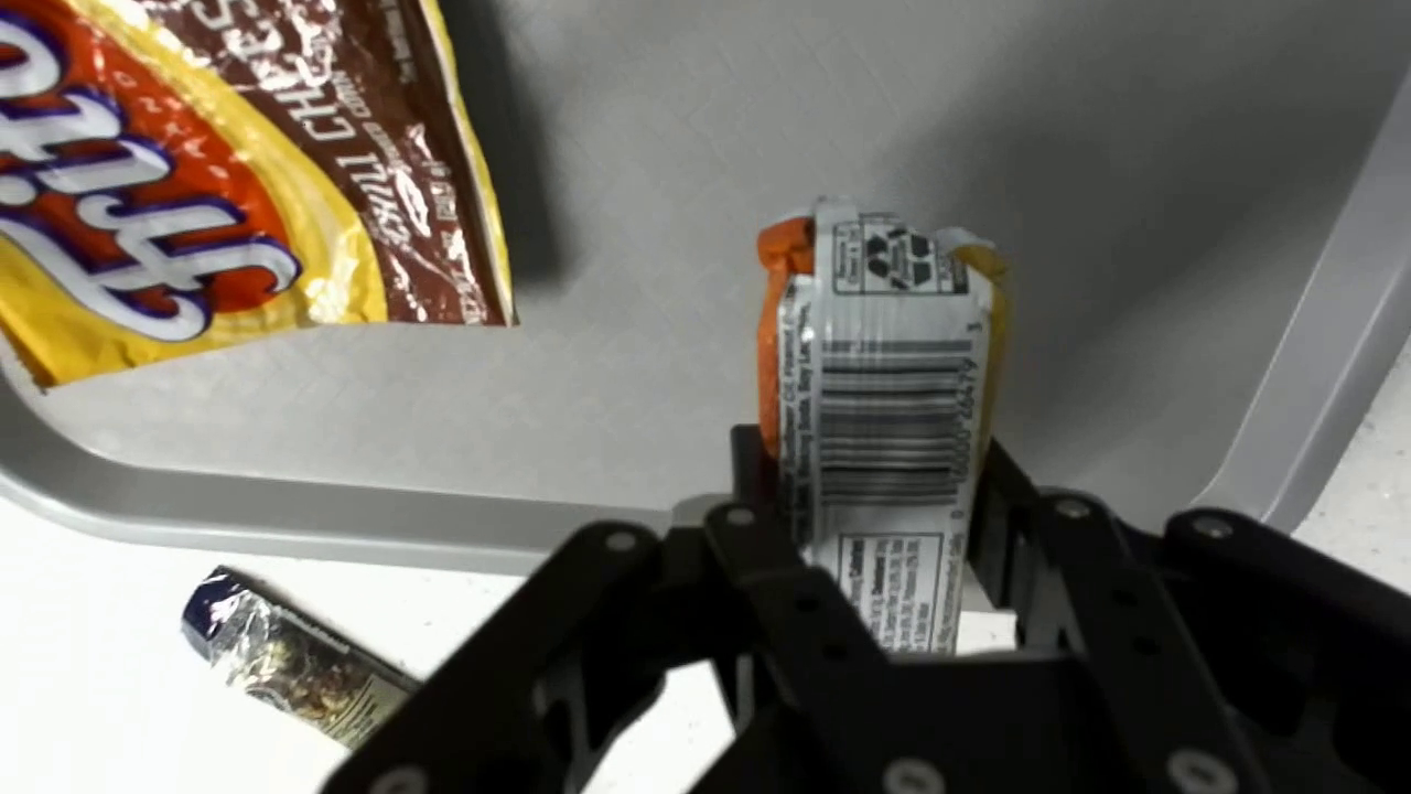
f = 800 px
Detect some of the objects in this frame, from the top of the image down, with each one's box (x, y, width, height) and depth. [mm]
gray plastic tray: [0, 0, 1411, 571], 209 mm
yellow chip bag: [0, 0, 514, 386], 193 mm

